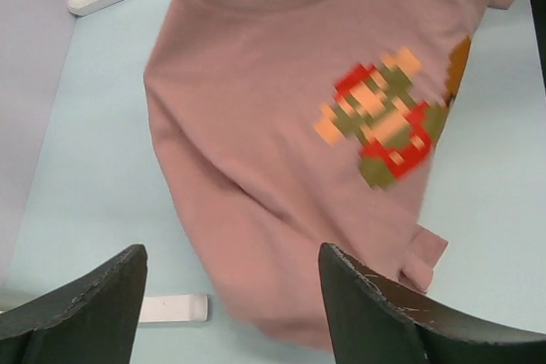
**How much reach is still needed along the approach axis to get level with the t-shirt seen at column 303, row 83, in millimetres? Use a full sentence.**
The forward offset of the t-shirt seen at column 303, row 83 from the gripper's fingertips along the approach axis is 218 millimetres.

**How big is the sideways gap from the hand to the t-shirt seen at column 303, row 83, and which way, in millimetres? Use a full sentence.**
Centering the tool tip on the t-shirt seen at column 303, row 83 calls for a sideways translation of 61 millimetres to the right.

